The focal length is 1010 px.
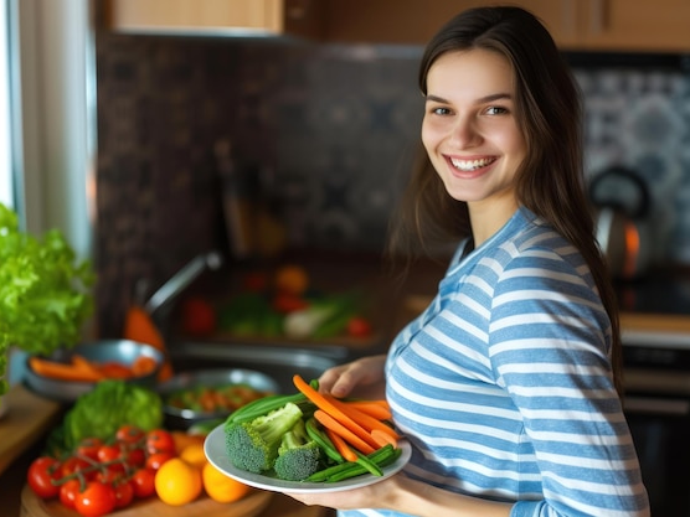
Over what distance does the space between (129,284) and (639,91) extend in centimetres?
185

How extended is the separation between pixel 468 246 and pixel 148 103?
137 cm

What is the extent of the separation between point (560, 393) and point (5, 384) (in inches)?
35.7

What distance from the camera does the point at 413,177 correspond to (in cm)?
162

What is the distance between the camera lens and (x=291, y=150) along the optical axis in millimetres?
3586

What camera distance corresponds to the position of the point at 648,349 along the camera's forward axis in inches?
108

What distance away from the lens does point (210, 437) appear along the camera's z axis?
1.46 metres

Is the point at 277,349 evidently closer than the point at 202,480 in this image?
No

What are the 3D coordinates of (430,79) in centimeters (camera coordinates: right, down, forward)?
(11, -24, 137)

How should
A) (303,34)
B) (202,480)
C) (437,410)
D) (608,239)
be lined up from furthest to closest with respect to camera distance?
(608,239) → (303,34) → (202,480) → (437,410)

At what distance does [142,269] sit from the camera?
269 centimetres

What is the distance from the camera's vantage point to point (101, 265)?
2.38 meters

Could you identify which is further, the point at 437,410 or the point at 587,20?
the point at 587,20

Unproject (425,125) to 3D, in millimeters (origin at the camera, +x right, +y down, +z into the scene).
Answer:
(110, -182, 1391)

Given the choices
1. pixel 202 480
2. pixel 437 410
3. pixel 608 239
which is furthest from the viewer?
pixel 608 239

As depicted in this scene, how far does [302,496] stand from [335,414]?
0.14m

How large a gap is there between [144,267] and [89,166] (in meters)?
0.50

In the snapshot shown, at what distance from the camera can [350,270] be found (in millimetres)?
3463

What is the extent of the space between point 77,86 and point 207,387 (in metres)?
0.72

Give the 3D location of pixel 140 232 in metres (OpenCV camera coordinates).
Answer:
(-0.54, -0.07, 2.67)

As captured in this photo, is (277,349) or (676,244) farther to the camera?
(676,244)

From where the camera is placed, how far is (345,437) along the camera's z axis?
1385mm

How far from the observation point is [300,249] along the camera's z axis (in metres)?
3.65
